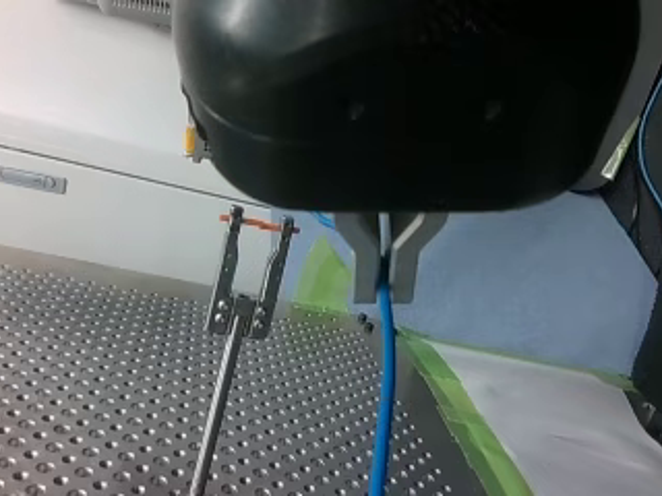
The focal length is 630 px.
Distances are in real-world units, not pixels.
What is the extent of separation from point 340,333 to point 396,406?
0.517 ft

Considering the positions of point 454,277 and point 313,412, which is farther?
point 454,277

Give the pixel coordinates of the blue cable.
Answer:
(383,404)

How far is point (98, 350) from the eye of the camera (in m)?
0.488

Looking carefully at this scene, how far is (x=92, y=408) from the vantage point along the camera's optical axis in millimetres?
409

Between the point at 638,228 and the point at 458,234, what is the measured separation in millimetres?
328

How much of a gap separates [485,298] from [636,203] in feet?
1.271

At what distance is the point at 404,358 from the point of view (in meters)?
0.654

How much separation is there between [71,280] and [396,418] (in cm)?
34.6

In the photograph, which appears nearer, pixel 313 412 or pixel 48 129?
pixel 313 412

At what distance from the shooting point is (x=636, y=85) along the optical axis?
1.172 meters

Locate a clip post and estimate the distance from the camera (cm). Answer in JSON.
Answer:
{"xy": [245, 300], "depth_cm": 30.6}

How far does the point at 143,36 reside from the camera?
1.324 m

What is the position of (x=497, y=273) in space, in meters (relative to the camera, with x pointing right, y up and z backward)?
(0.276, -0.043, -1.042)

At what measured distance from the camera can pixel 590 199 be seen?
1.239 metres

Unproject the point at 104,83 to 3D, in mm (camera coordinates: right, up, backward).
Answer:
(-469, 340, -1321)

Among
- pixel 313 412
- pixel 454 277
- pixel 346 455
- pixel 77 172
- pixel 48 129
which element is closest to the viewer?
pixel 346 455

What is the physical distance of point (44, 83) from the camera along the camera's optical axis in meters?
1.295

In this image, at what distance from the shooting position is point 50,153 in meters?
1.090
